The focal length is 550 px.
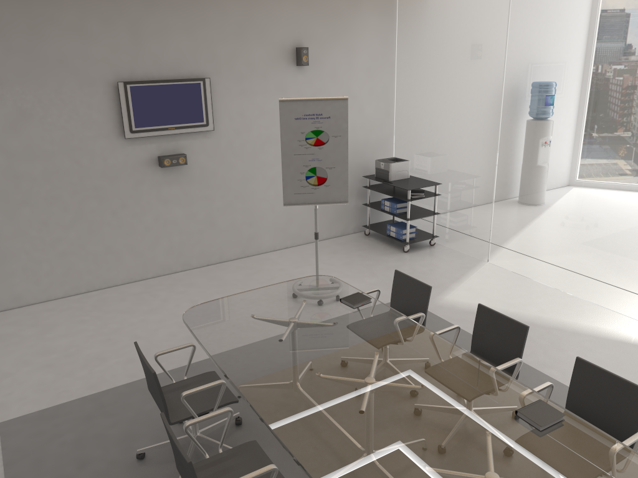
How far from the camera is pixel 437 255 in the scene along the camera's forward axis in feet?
23.2

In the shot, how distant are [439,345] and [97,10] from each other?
4634mm

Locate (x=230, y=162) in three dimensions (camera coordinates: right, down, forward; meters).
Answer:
(-1.07, -0.93, 6.68)

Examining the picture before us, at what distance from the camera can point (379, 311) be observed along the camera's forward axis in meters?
3.99

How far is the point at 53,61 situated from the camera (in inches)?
213

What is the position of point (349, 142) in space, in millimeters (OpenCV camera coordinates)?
(411, -1318, 7515)

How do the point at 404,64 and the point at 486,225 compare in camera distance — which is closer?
the point at 486,225

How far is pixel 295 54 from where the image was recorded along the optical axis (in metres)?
6.75

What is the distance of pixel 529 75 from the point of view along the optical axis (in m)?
5.80

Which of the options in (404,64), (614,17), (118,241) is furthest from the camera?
(404,64)

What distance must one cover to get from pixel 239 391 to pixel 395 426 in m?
0.89

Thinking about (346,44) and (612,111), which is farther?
(346,44)

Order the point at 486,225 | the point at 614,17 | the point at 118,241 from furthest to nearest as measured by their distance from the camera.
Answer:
the point at 486,225 → the point at 118,241 → the point at 614,17

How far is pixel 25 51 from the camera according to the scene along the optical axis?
5.27 m

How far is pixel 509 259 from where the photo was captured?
649 centimetres

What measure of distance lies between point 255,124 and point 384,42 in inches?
85.4

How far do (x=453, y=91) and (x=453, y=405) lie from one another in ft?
15.6

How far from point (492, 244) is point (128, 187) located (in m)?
4.29

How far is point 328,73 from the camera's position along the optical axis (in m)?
7.06

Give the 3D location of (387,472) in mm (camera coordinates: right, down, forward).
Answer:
(308, 1046, 2471)

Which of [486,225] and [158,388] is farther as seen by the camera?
[486,225]

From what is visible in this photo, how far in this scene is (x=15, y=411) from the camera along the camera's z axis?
415cm

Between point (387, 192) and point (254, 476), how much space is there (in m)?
5.20
